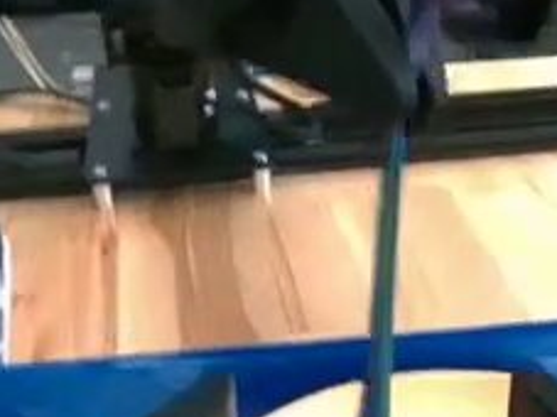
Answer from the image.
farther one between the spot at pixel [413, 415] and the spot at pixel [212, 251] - The spot at pixel [212, 251]
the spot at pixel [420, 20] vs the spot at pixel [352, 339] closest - The spot at pixel [420, 20]
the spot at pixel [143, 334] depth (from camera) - 41.8 centimeters
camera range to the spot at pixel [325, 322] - 42.1 centimeters
